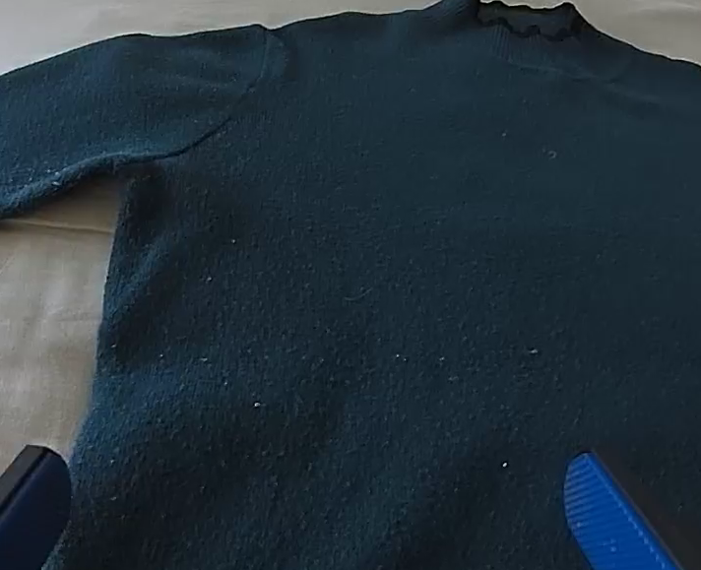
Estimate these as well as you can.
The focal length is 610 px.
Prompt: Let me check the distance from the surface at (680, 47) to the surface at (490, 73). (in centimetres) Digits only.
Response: 22

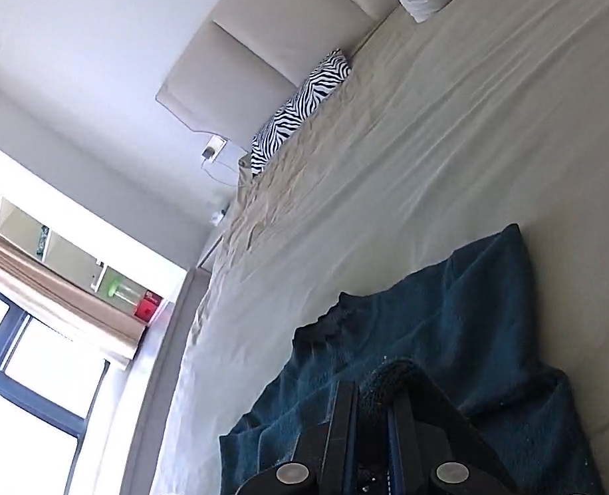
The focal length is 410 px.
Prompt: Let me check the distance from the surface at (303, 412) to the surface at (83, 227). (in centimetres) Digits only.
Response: 223

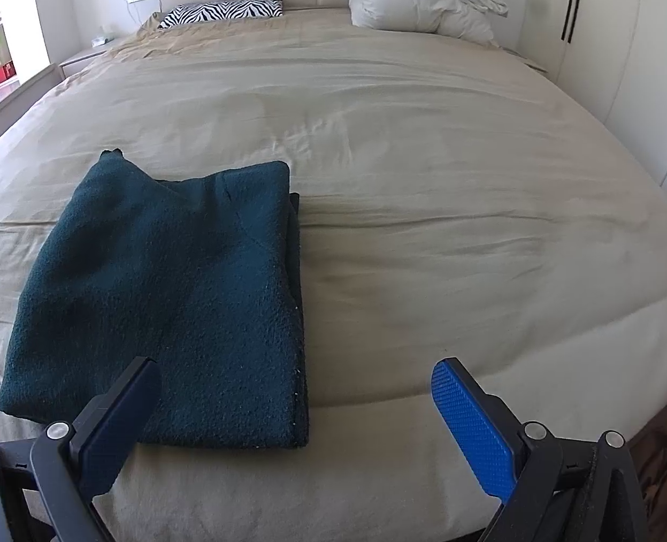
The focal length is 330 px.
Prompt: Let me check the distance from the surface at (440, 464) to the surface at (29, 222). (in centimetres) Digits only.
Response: 48

